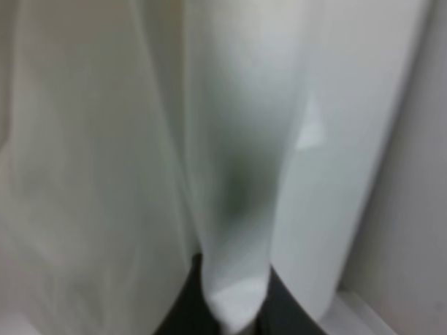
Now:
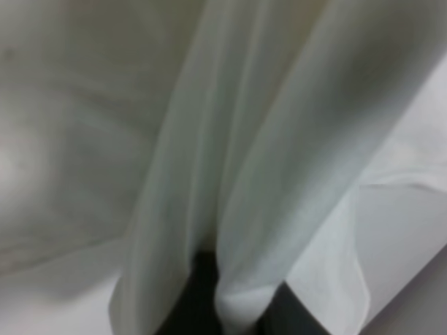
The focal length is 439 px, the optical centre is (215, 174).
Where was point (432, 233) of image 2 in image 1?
[353, 165]
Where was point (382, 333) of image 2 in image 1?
[357, 268]
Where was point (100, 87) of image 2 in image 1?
out of view
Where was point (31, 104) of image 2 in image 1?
out of view
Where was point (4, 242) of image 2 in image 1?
out of view
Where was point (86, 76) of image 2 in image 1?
out of view
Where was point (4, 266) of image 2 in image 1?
out of view
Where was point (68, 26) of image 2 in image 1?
out of view
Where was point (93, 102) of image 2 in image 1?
out of view
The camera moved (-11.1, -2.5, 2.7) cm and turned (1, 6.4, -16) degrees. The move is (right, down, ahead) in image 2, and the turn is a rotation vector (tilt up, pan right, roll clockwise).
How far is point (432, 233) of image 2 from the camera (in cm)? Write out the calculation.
Same point in image 1: (353, 165)
Lens distortion: small
With the camera's turn undone = (353, 165) rotated by (-1, -6.4, 16) degrees = (298, 203)
Disparity in x = 298 - 432 = -134 px
Pixels from centre = 298 - 215 = 83 px
Depth = (focal length · move right - pixels from centre · move ahead) / disparity = (439 · (-11.1) - 83 · 2.7) / (-134) = (-4872.9 - 224.1) / (-134) = -5097 / (-134) = 38.0 cm
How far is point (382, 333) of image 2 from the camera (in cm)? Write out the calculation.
Same point in image 1: (357, 268)
Lens distortion: small
With the camera's turn undone = (357, 268) rotated by (-1, -6.4, 16) degrees = (274, 302)
Disparity in x = 274 - 382 = -108 px
Pixels from centre = 274 - 215 = 59 px
Depth = (focal length · move right - pixels from centre · move ahead) / disparity = (439 · (-11.1) - 59 · 2.7) / (-108) = (-4872.9 - 159.3) / (-108) = -5032.2 / (-108) = 46.6 cm
